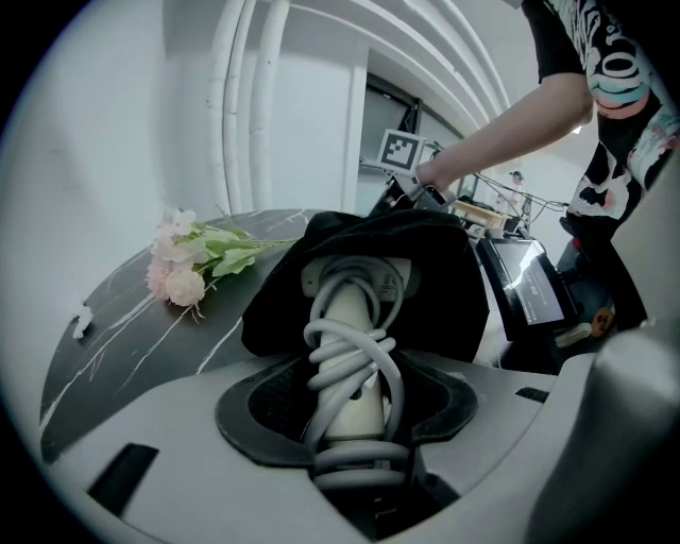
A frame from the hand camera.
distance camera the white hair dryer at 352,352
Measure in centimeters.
9 cm.
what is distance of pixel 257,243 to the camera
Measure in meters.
0.23 m.
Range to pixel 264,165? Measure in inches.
22 in.
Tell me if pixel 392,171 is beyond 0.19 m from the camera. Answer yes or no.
Yes.
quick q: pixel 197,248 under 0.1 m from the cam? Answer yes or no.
No.
